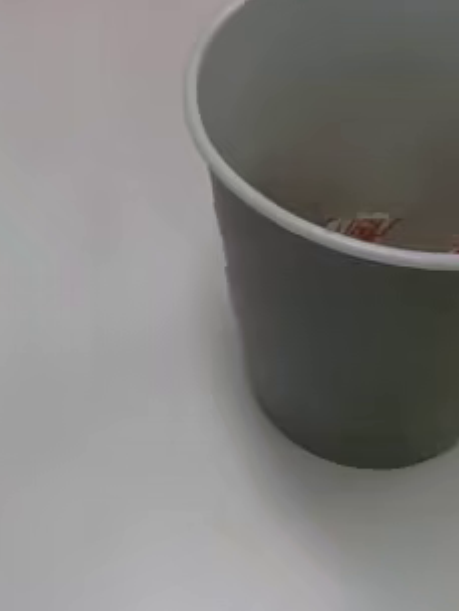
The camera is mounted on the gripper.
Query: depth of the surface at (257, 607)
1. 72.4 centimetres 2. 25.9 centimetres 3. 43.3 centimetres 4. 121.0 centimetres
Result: 3
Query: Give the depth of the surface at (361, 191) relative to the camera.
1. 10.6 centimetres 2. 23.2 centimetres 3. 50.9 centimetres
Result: 3
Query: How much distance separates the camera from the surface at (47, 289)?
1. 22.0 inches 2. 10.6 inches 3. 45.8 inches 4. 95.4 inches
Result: 1
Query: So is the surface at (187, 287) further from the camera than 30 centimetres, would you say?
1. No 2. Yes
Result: 2
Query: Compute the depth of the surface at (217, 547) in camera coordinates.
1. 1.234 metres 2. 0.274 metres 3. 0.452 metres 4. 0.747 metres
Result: 3
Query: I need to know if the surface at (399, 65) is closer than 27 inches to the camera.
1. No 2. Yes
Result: 2
